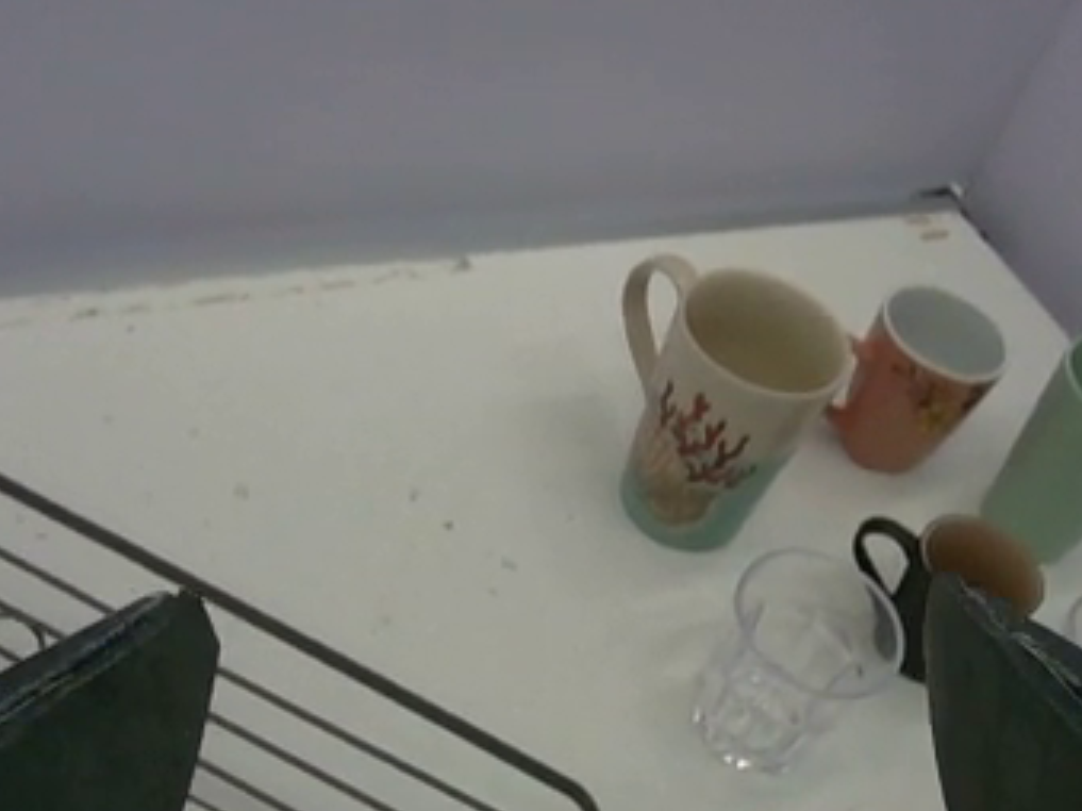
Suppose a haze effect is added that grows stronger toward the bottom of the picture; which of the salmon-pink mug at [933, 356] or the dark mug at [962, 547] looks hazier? The dark mug
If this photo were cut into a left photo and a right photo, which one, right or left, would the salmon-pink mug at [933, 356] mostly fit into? Right
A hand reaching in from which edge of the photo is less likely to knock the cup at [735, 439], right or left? Left
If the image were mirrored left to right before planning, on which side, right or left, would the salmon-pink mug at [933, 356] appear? Left
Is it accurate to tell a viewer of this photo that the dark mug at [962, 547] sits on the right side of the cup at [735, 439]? Yes
